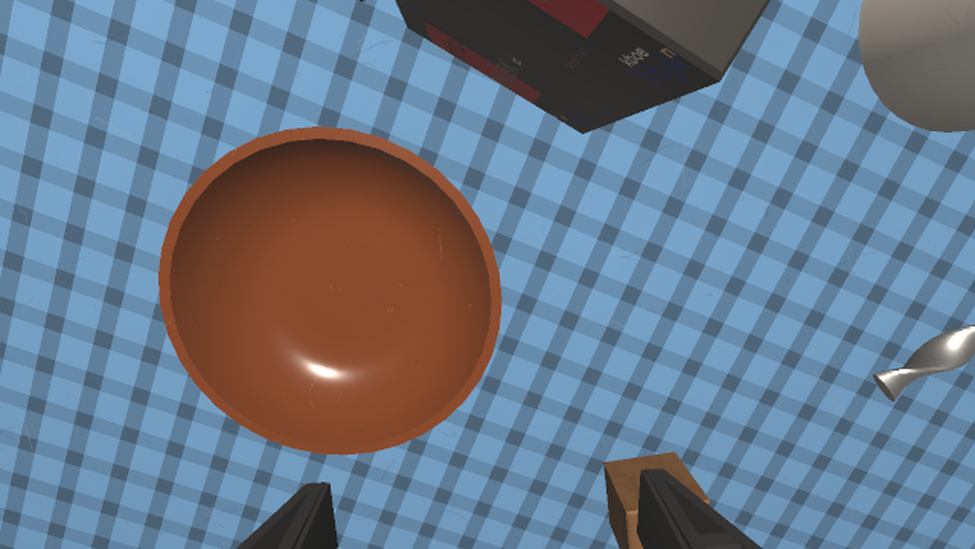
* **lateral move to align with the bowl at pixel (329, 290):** 4.9 centimeters left
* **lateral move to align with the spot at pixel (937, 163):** 14.7 centimeters right
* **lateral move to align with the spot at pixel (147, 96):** 10.0 centimeters left
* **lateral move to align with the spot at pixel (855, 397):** 13.4 centimeters right
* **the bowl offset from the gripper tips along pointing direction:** 5.5 centimeters
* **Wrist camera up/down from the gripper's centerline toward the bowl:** up
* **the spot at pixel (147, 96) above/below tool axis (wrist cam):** 9.4 centimeters up
